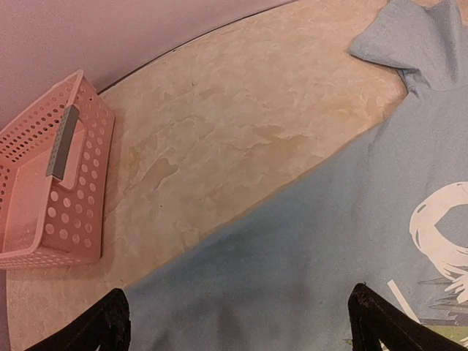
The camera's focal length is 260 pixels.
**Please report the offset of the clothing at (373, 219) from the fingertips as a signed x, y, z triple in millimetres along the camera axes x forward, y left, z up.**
(71, -98, 20)

